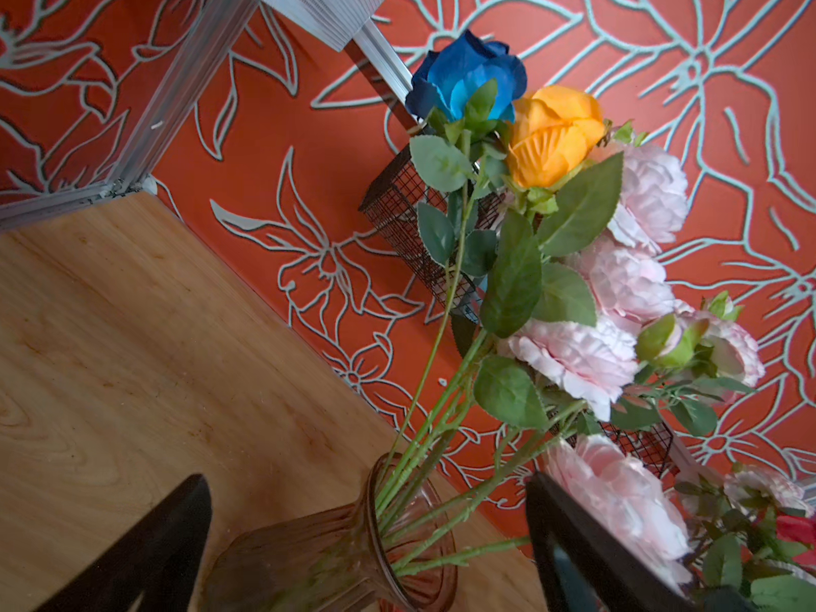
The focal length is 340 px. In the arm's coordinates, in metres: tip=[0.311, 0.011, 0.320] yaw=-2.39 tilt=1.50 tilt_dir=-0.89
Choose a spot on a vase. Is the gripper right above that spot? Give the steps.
Vase: pixel (314, 562)
Where the gripper would land: below the image
Error right in the image ≈ 0.124 m
Error up in the image ≈ 0.066 m
Image right, in the arm's axes = (cos(yaw), sin(yaw)) = (cos(-2.39), sin(-2.39)) = (-0.731, -0.683)
Image up, in the arm's axes = (-sin(yaw), cos(yaw)) = (0.683, -0.731)
Move = error right · image right + error up · image up = 0.124 · (-0.731, -0.683) + 0.066 · (0.683, -0.731) = (-0.046, -0.133) m
Target = tip + move = (0.311, 0.011) + (-0.046, -0.133) = (0.265, -0.122) m
Distance to move = √((-0.046)² + (-0.133)²) = 0.141 m
Lined up (within 0.02 m)? 0.141 ≥ 0.02, so no
